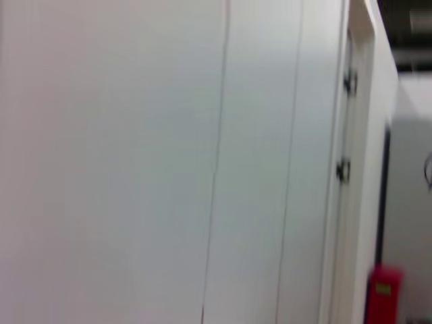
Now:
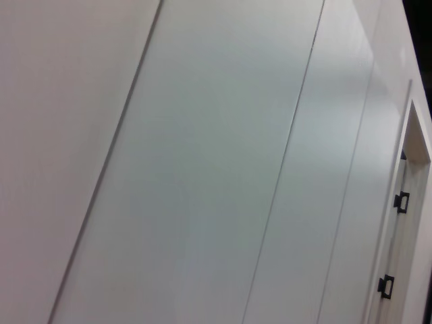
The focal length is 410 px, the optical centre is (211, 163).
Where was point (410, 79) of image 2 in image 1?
out of view
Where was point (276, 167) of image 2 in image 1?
[217, 76]
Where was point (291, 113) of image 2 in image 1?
[225, 7]
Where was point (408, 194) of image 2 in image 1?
[356, 74]
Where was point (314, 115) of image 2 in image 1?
[251, 5]
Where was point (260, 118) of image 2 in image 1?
[187, 20]
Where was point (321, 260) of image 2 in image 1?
[280, 162]
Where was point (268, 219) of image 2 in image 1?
[218, 135]
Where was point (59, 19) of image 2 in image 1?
out of view
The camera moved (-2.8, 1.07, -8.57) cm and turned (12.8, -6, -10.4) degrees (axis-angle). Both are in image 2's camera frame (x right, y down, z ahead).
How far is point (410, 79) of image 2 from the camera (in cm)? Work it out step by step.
Same point in image 1: out of view, so can't triangulate
Depth by eye ≈ 156.8 cm
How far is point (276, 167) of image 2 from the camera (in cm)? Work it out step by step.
Same point in image 1: (217, 76)
Lens distortion: small
With the camera's turn undone = (217, 76) rotated by (-12.8, 6, 10.4) degrees = (267, 174)
Disparity in x = 267 − 276 = -9 px, too small to triangulate
Depth by eye ≈ 75.2 cm
